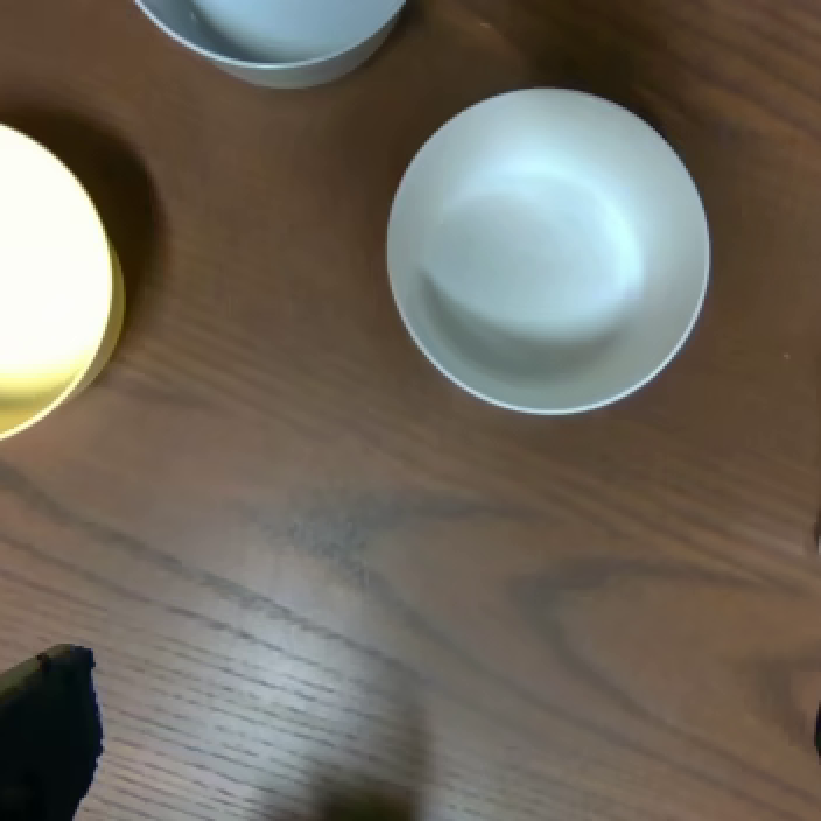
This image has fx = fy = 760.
Suppose the planner mirrors the frame horizontally. Which side, left or right, holds the white bowl located at (549,220)? Answer in JSON.
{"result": "left"}
If the robot kept only the left half of the image, would the part of the white bowl located at (549,220) still be visible? Answer in JSON.
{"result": "no"}
